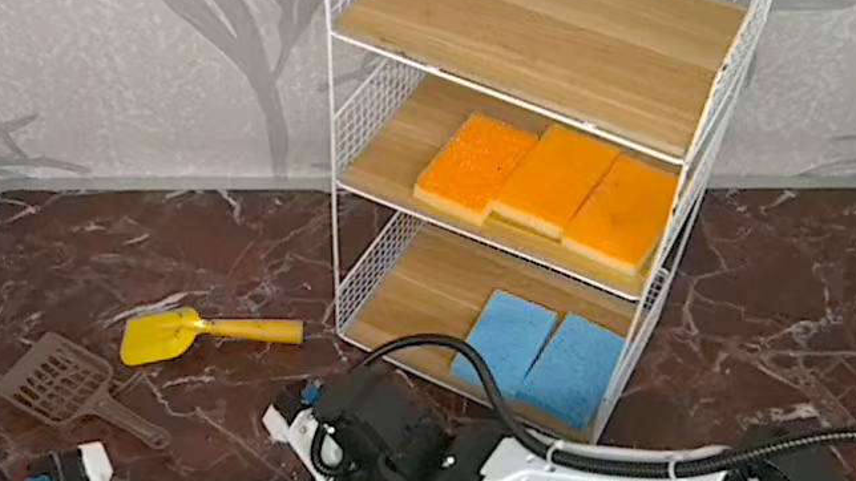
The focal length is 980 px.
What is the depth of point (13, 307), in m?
1.122
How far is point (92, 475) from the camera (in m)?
0.682
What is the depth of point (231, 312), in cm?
112.0
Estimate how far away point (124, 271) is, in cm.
115.6
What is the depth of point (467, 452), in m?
0.694
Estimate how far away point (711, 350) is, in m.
1.081
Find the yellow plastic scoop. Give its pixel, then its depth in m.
(158, 334), 1.077 m
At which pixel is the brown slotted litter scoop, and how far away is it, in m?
(56, 378), 1.054 m
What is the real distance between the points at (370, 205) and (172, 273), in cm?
35.6
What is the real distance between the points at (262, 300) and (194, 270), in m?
0.096
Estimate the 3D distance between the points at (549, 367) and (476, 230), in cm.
23.8
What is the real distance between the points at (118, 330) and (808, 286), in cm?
79.8
